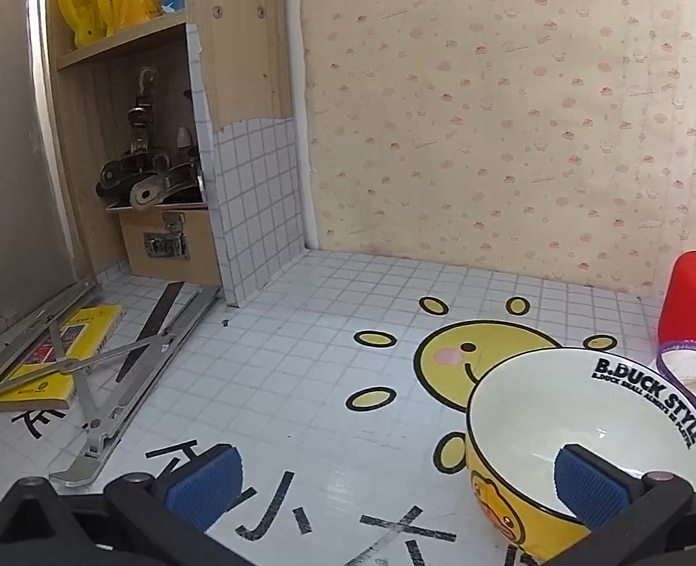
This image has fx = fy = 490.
<question>Which is the far one, the point at (324, 483) or the point at (545, 144)?</question>
<answer>point at (545, 144)</answer>
<question>Please tell me the depth of the point at (150, 500) as seen from the camera. In m, please.</question>
<answer>0.080</answer>
<question>How do the point at (151, 449) and the point at (32, 67) compare, which is closer to the camera?</question>
<answer>point at (151, 449)</answer>
<question>Say how far the point at (150, 500) is from the point at (151, 449). In m, please.</question>
<answer>0.223</answer>
